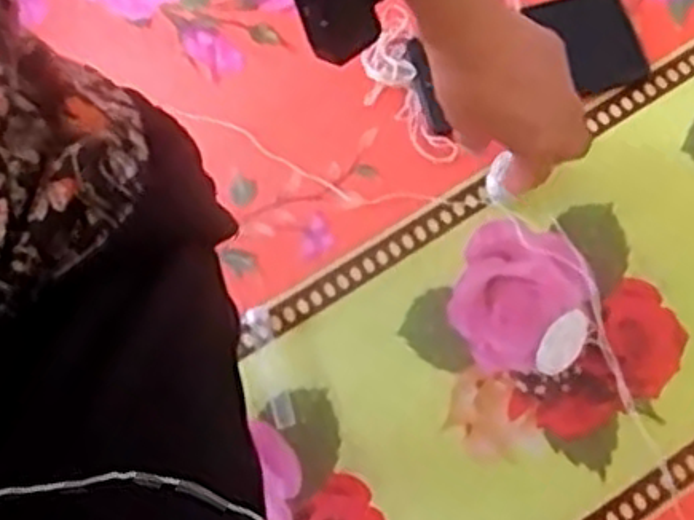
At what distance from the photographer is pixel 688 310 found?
0.640 metres

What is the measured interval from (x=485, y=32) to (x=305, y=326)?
0.773ft

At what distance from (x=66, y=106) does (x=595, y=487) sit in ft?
1.368

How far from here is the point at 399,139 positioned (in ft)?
2.276

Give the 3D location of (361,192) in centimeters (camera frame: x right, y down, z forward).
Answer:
(1.1, -4.8, 68.4)

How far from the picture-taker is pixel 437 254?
66.8 centimetres

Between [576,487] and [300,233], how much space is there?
245 mm

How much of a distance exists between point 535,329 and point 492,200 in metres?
0.093

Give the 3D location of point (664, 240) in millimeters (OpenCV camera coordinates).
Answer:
(216, -14, 654)

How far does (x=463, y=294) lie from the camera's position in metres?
0.659

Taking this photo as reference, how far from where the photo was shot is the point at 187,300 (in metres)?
0.419

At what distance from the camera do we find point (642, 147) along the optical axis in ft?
2.215

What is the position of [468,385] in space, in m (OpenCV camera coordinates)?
(0.080, 0.080, 0.640)

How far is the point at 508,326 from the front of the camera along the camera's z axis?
64.9cm

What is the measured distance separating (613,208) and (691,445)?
0.537 feet

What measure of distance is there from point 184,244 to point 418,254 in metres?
0.271

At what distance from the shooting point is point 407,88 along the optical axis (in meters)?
0.698

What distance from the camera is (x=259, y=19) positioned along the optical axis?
72.8cm
